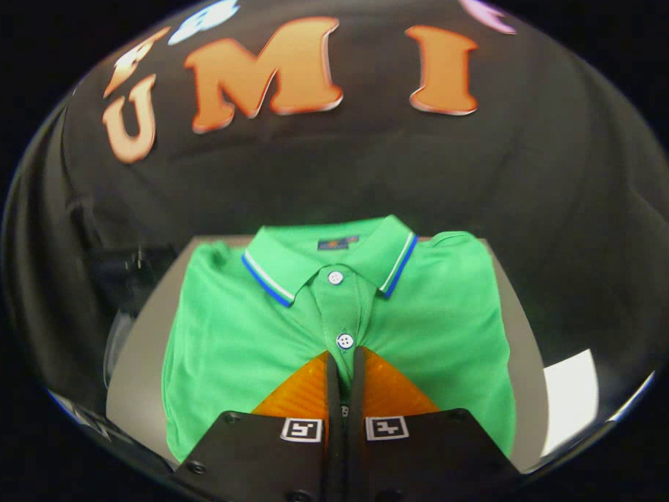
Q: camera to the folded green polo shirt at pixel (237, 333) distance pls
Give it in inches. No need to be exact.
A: 7 inches
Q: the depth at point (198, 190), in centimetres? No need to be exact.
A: 63 centimetres
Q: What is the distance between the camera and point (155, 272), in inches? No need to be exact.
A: 37 inches
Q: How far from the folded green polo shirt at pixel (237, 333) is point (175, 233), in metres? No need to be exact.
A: 0.83 metres
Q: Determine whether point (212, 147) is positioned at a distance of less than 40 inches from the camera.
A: Yes
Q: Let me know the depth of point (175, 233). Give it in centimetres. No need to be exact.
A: 78 centimetres
